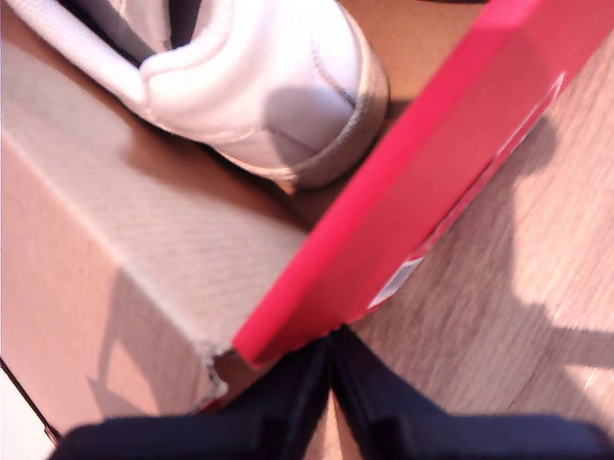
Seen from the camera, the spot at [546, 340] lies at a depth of 162 mm.
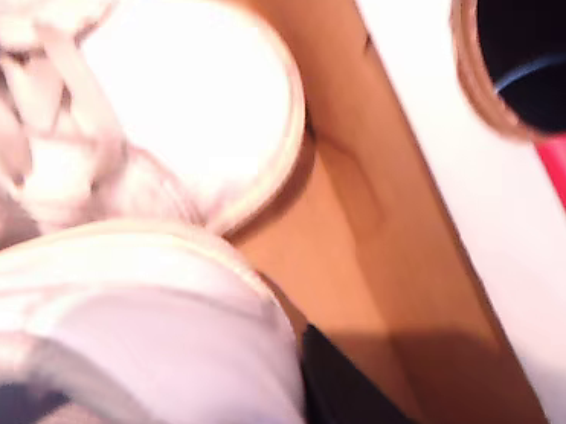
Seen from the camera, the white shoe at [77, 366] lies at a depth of 79 mm.
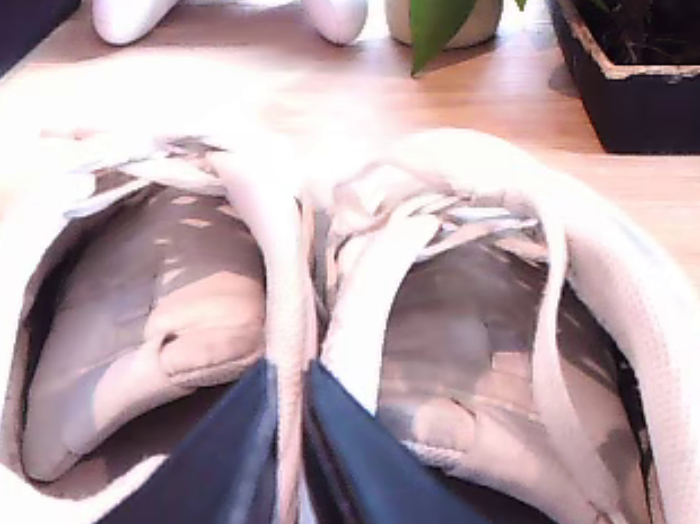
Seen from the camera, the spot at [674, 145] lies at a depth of 437 mm.
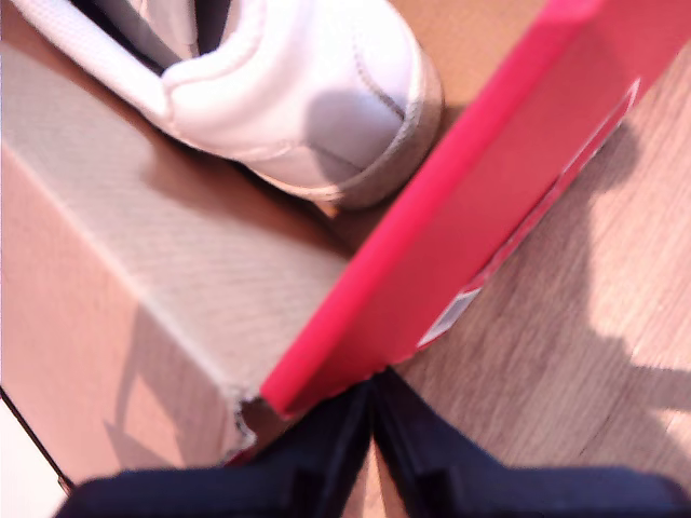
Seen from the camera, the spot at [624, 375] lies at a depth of 161 mm.
